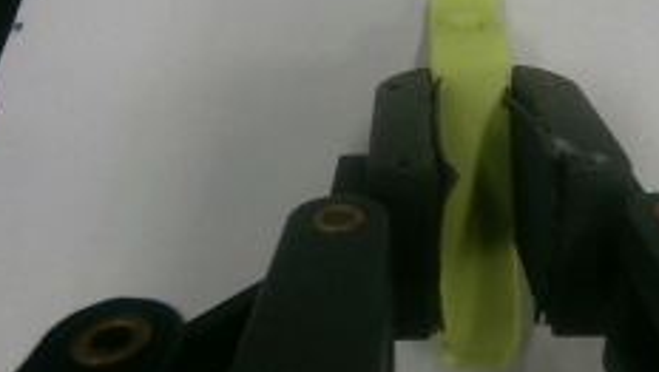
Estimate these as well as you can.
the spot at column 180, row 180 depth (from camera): 11.6 cm
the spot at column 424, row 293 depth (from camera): 7.7 cm
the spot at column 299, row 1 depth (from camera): 11.9 cm
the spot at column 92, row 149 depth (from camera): 12.0 cm
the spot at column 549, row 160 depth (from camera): 7.2 cm
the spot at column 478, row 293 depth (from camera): 8.8 cm
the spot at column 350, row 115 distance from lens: 11.2 cm
